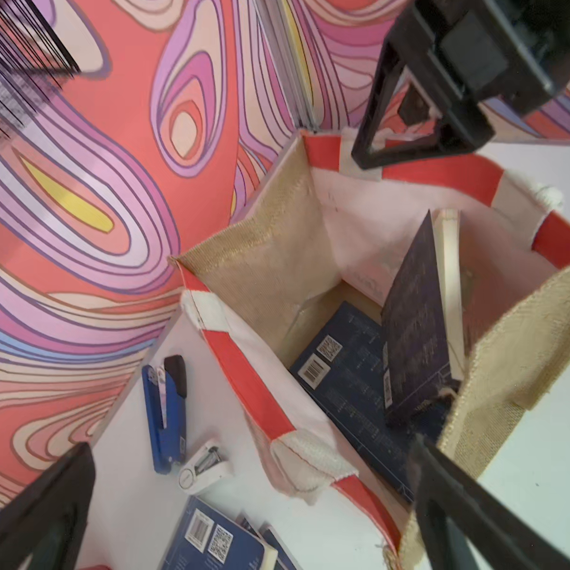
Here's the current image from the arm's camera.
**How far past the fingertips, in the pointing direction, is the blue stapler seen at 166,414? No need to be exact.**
The blue stapler seen at 166,414: 10 inches.

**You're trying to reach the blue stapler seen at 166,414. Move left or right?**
Left!

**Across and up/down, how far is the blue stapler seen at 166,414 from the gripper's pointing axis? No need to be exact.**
It's 5 inches to the left and 11 inches down.

